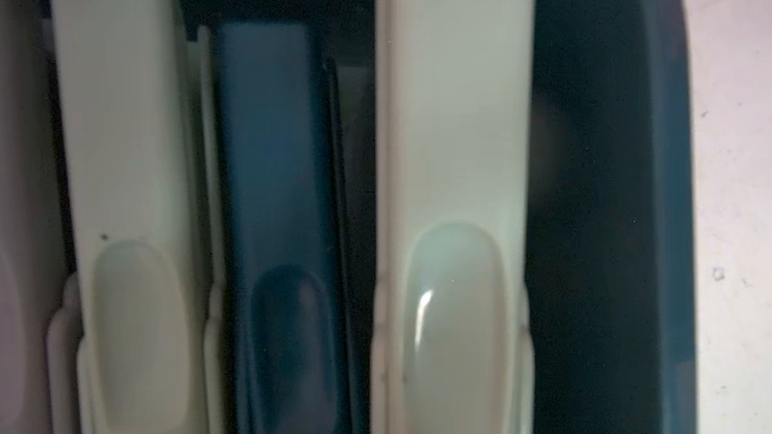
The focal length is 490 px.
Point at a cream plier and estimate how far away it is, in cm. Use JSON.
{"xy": [458, 136], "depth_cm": 6.9}
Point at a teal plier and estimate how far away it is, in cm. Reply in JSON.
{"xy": [292, 323], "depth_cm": 10.0}
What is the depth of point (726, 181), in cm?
15.7
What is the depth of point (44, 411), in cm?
9.1
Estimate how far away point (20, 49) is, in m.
0.089
